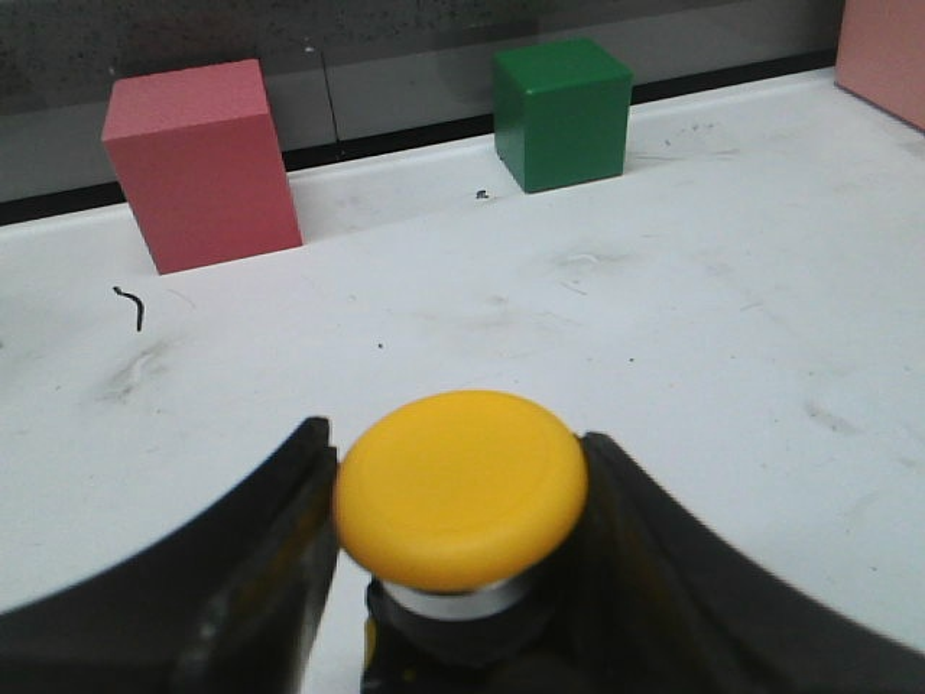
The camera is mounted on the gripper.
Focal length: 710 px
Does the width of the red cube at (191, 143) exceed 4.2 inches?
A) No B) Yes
A
